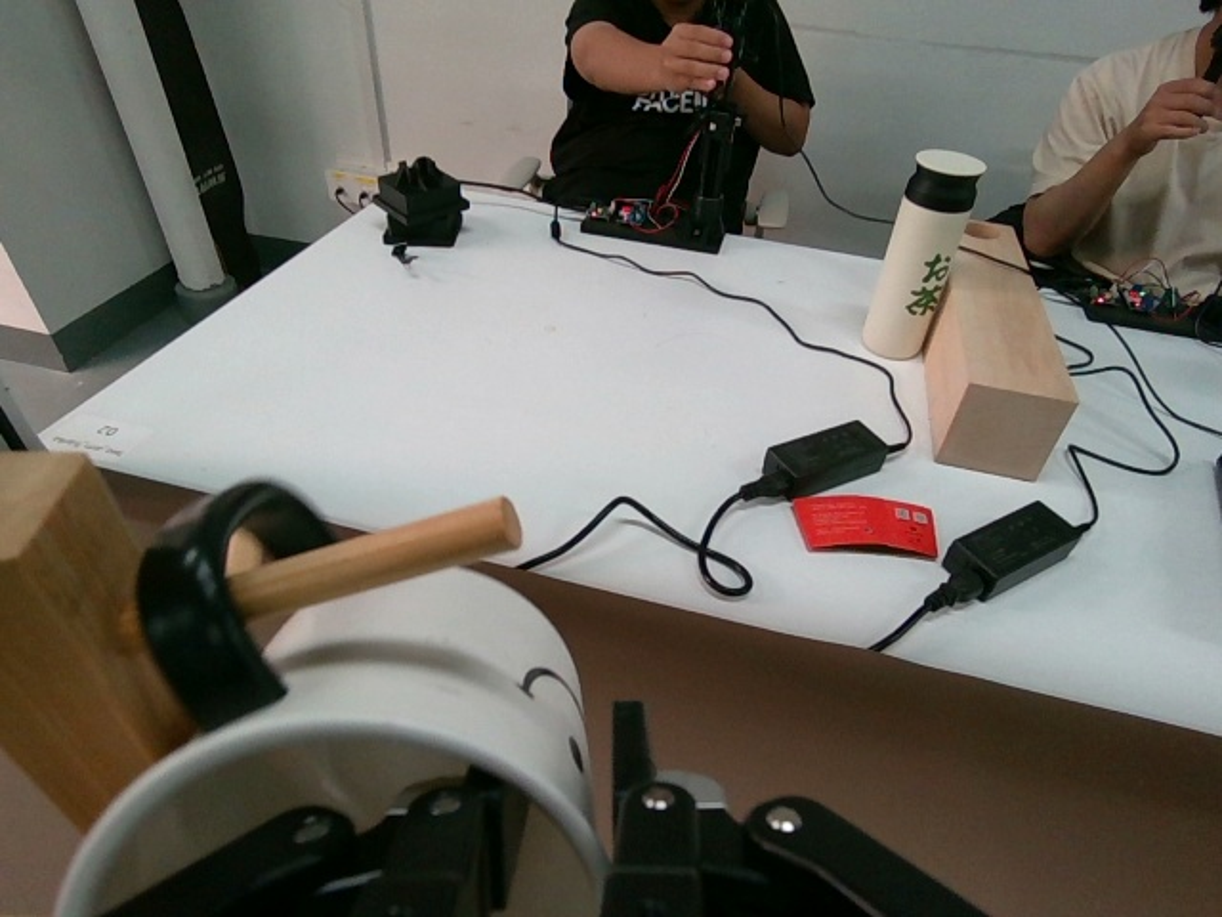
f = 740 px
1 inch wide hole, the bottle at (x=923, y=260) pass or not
No.
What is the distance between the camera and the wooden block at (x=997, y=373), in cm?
About 65.8 centimetres.
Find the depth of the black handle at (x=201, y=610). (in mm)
About 121 millimetres.
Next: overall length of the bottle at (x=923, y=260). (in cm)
About 22.1 centimetres.
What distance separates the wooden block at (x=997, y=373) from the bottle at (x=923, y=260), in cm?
About 17.2 centimetres.
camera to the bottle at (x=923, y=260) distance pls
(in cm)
About 76.7 centimetres.
